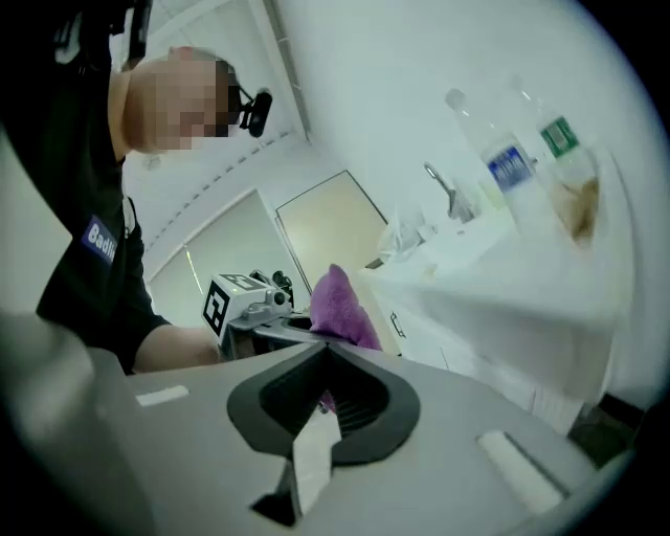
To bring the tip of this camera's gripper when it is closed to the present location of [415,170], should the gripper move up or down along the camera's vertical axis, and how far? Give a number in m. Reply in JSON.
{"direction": "up", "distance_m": 0.557}

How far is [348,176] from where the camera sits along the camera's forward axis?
1601 millimetres

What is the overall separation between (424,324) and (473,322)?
206mm

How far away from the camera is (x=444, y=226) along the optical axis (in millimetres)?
685

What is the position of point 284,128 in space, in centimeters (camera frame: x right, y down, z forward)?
(-71.8, -196.0, 181.6)

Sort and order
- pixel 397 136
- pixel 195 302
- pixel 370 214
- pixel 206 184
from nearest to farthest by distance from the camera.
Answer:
1. pixel 397 136
2. pixel 370 214
3. pixel 206 184
4. pixel 195 302

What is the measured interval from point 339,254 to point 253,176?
187.9cm

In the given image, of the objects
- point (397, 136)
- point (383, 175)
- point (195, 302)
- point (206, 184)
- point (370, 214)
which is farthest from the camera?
point (195, 302)

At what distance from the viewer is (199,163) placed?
1.536 metres

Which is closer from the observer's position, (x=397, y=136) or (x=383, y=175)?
(x=397, y=136)

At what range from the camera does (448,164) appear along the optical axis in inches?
19.98

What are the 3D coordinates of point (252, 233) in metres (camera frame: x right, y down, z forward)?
(-1.239, -0.456, 2.244)

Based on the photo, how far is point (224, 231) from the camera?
2271mm

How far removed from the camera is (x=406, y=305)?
42.5 cm

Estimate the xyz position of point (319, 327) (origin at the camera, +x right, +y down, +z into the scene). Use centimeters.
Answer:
(-1.4, 6.1, 14.5)

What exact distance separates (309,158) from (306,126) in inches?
19.21

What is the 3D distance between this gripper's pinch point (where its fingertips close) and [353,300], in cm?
5.5

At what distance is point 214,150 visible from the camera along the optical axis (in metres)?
1.509

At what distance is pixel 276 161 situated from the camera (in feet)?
6.758

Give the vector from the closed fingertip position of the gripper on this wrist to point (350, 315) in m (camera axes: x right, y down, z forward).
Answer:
(0.022, -0.005, 0.034)

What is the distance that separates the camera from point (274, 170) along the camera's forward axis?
81.33 inches

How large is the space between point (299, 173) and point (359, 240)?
143.3 cm

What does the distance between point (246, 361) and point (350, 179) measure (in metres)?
1.811

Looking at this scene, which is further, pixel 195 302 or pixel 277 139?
pixel 195 302

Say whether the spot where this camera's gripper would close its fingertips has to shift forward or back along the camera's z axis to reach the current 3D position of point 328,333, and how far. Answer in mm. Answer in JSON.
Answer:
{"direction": "forward", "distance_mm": 35}

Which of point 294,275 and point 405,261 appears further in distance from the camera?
point 294,275

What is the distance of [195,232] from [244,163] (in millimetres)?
1439
